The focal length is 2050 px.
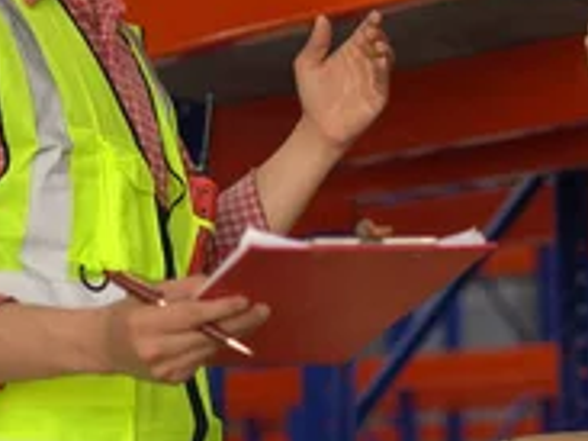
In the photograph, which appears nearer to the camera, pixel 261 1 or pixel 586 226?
pixel 261 1

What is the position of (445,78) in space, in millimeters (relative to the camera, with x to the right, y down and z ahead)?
(343, -322, 4651)

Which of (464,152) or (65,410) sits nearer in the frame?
(65,410)

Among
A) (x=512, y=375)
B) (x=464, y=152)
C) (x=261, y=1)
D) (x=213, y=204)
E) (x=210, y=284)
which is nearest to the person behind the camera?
(x=210, y=284)

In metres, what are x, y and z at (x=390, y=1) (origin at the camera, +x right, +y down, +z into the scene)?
(0.16, -0.36, 3.33)

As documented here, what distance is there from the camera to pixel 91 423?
2349mm

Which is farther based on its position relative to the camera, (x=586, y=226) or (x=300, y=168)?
(x=586, y=226)

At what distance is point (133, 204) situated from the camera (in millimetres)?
2414

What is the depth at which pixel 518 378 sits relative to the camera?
10.4 metres

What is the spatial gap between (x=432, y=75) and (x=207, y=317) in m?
2.63

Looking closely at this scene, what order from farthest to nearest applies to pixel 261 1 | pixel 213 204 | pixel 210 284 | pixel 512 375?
pixel 512 375 → pixel 261 1 → pixel 213 204 → pixel 210 284

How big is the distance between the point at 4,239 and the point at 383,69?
791 mm

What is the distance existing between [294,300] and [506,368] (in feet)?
27.3

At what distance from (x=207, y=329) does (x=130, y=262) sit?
0.88ft

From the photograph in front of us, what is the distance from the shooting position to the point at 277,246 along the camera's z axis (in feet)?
6.69

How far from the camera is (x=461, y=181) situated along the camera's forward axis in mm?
5961

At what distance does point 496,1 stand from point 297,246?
6.05 ft

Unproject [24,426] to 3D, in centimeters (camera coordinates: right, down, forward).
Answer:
(-30, 23, 233)

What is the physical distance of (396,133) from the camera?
4.82 metres

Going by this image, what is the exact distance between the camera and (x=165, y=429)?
7.90 feet

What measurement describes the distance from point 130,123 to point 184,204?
0.40 ft

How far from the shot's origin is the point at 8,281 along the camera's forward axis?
7.64 feet

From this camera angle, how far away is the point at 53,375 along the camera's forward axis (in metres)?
2.23
